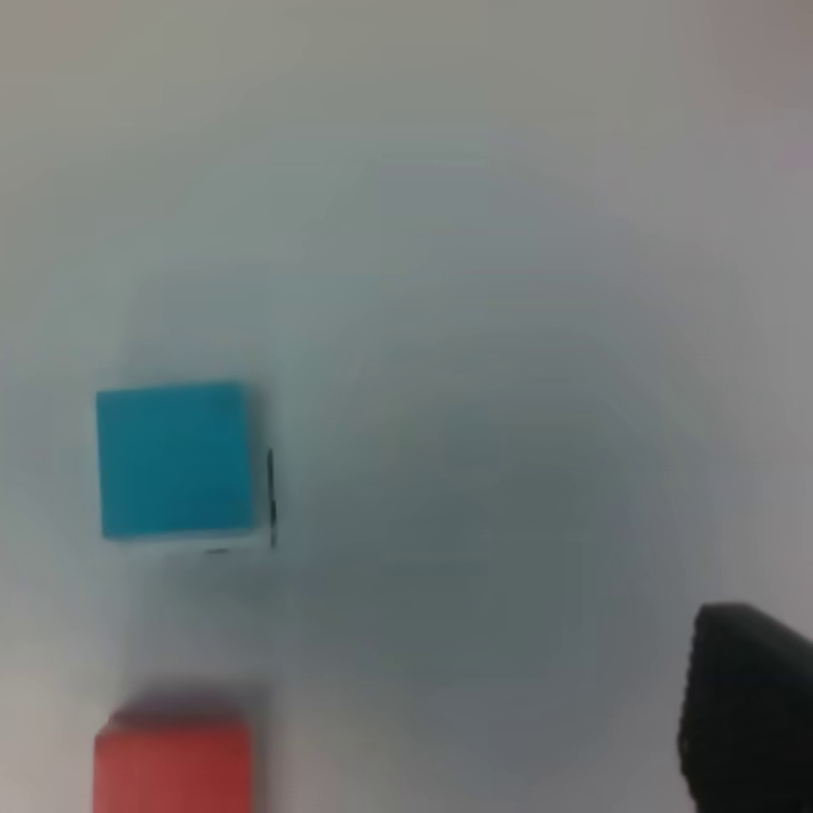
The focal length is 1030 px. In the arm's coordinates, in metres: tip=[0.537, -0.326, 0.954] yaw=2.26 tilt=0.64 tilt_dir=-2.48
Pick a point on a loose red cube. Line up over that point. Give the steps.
Loose red cube: at (173, 764)
Spot straight below the gripper: (243, 665)
Gap right in the image ~ -0.018 m
Gap up in the image ~ -0.023 m
Image right, in the arm's axes = (cos(yaw), sin(yaw)) = (cos(2.26), sin(2.26)) = (-0.636, 0.772)
Image up, in the arm's axes = (-sin(yaw), cos(yaw)) = (-0.772, -0.636)
Move = gap right * image right + gap up * image up = -0.018 * (-0.636, 0.772) + (-0.023) * (-0.772, -0.636) = (0.029, 0.001) m
Target = tip + move = (0.537, -0.326) + (0.029, 0.001) = (0.566, -0.325) m
Length of the move = sqrt(0.029**2 + 0.001**2) = 0.029 m
Already lined up (within 0.02 m)? 0.029 >= 0.02, so no
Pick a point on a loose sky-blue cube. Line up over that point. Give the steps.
Loose sky-blue cube: at (173, 459)
Spot straight below the gripper: (243, 665)
Gap right in the image ~ -0.020 m
Gap up in the image ~ 0.053 m
Image right, in the arm's axes = (cos(yaw), sin(yaw)) = (cos(2.26), sin(2.26)) = (-0.636, 0.772)
Image up, in the arm's axes = (-sin(yaw), cos(yaw)) = (-0.772, -0.636)
Move = gap right * image right + gap up * image up = -0.020 * (-0.636, 0.772) + 0.053 * (-0.772, -0.636) = (-0.028, -0.049) m
Target = tip + move = (0.537, -0.326) + (-0.028, -0.049) = (0.509, -0.375) m
Length of the move = sqrt((-0.028)**2 + (-0.049)**2) = 0.056 m
Already lined up (within 0.02 m)? 0.056 >= 0.02, so no
